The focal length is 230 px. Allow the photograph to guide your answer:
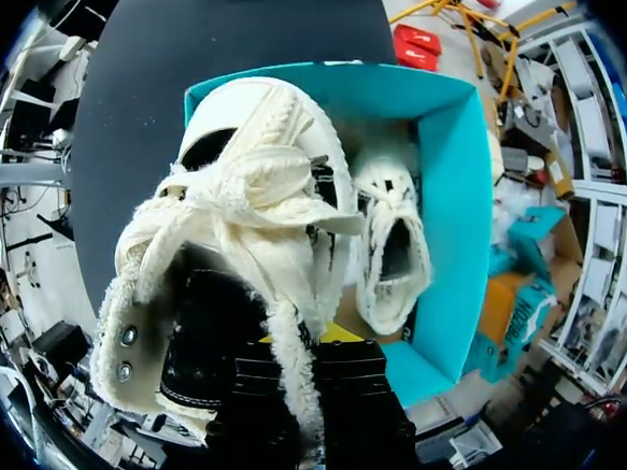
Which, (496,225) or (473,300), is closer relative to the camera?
(473,300)

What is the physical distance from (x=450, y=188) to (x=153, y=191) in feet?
1.416

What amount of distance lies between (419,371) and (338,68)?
412mm

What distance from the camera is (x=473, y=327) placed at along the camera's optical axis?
216mm

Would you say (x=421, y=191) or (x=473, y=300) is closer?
(x=473, y=300)

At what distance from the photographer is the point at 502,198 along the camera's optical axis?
3.054 feet

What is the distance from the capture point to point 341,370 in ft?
0.231

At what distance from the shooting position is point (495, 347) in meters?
0.815

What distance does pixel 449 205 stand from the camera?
24.9 cm

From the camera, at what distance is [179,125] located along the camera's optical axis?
0.281 meters

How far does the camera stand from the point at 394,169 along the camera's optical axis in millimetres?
258

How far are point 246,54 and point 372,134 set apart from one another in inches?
9.61

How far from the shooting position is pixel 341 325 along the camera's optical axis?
35.8cm

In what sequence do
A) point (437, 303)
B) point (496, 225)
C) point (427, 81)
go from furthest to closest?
1. point (496, 225)
2. point (437, 303)
3. point (427, 81)

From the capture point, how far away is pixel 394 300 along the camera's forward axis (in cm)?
32.4

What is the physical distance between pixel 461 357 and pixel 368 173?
284 mm

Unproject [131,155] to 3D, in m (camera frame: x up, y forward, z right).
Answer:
(0.138, 0.279, -0.310)

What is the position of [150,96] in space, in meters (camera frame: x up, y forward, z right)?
(0.242, 0.261, -0.283)

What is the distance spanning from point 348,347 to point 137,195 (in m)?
0.392

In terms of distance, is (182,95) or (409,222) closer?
(409,222)

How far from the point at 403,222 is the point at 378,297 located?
0.437ft

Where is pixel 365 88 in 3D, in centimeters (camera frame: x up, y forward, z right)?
(14.9, 19.3, 5.2)

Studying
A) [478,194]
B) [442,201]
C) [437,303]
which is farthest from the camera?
[437,303]
